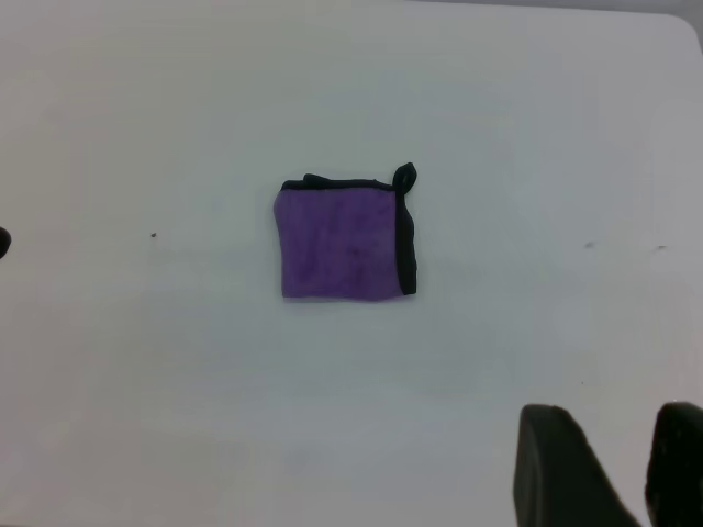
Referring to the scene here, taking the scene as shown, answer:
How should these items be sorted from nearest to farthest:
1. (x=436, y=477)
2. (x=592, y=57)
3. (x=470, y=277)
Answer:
(x=436, y=477), (x=470, y=277), (x=592, y=57)

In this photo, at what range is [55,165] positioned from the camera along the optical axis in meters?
0.617

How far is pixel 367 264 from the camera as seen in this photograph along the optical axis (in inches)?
22.07

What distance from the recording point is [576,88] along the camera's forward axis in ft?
2.227

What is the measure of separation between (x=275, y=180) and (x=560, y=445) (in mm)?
528

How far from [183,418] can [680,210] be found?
1.508 ft

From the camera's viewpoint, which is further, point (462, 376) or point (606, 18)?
point (606, 18)

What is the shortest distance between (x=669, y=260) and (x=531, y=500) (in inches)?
21.41

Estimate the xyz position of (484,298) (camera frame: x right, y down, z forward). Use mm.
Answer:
(115, 24, 551)

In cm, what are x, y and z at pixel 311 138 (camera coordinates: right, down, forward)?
(-3.3, -12.5, 63.9)

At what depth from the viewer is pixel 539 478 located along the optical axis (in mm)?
95

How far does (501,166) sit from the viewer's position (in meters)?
0.625

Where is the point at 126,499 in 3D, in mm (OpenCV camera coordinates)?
(-150, 158, 464)

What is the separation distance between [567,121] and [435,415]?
1.092ft

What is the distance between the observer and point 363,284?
0.552m

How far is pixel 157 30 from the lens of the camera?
0.713 meters

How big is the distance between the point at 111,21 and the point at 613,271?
56.4cm

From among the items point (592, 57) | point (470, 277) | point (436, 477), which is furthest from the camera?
point (592, 57)

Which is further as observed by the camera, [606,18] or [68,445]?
[606,18]

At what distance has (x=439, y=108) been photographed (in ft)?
2.173

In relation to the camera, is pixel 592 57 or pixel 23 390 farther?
pixel 592 57

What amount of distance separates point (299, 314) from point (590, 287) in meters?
0.242

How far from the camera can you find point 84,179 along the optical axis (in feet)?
2.000
